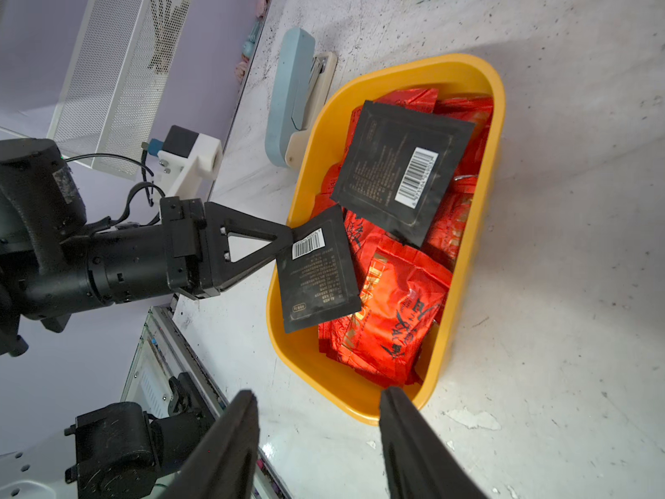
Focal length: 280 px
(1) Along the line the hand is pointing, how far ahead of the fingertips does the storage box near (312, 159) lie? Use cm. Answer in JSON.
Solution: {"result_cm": 22.1}
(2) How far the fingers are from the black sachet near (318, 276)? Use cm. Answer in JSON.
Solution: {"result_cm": 14.5}
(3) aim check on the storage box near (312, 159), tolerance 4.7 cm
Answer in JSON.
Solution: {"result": true}
